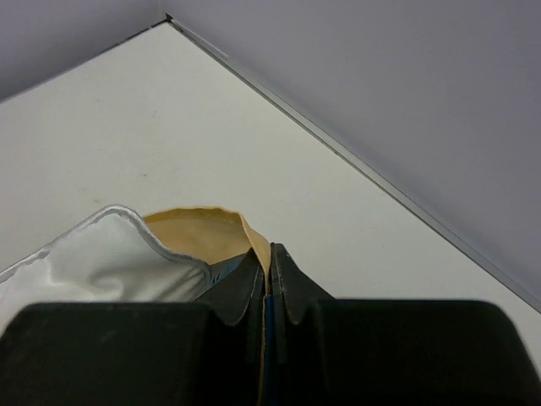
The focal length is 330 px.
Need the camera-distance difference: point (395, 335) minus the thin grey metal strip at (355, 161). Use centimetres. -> -60.3 centimetres
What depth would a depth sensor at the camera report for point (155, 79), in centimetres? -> 66.6 centimetres
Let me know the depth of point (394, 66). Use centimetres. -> 48.1 centimetres
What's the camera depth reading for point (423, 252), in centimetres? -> 55.8 centimetres
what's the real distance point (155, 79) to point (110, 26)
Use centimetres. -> 19.1 centimetres
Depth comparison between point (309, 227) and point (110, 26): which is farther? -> point (110, 26)
